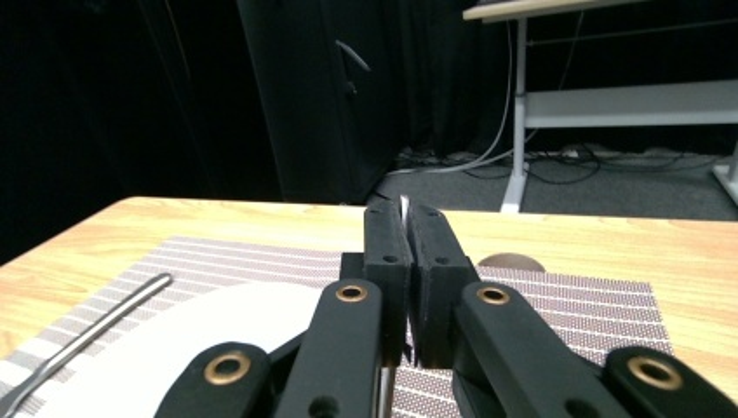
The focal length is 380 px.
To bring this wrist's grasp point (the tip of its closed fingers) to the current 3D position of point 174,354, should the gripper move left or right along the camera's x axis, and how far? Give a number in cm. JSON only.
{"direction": "left", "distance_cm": 14.3}

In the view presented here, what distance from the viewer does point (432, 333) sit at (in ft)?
0.260

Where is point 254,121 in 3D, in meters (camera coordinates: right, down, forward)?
(-0.392, -0.304, 1.310)

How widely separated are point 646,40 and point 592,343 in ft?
5.386

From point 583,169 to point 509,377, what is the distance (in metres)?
1.815

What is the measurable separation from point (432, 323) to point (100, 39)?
4.737ft

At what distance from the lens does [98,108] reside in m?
1.144

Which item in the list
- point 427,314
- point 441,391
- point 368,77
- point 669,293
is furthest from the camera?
point 368,77

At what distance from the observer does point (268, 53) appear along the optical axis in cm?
128.0

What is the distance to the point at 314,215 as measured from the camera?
40.9 cm

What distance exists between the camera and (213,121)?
1.370 m

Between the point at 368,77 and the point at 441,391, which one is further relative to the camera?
the point at 368,77

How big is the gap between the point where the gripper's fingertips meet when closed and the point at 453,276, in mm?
38

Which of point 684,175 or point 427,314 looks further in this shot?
point 684,175

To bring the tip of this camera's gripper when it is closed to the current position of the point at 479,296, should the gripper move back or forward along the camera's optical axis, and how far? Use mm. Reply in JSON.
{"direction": "back", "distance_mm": 42}

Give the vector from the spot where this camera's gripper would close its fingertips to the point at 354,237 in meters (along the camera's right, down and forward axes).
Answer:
(-0.022, 0.021, 0.243)

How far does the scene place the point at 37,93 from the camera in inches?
39.61

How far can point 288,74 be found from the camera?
54.39 inches

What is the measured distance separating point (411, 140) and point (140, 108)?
1.272 m

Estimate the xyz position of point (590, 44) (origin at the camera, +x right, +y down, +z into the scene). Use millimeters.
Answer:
(869, -642, 1466)

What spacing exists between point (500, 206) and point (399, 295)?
1.502 meters

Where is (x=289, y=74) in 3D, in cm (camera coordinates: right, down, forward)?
(-28.9, -49.6, 139.1)

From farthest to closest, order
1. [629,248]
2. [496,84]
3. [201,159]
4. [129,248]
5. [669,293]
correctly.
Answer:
[496,84], [201,159], [129,248], [629,248], [669,293]

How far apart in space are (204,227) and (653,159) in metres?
1.820

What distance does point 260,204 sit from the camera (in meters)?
0.457

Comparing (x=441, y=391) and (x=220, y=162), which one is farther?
(x=220, y=162)

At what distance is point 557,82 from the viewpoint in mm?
1579
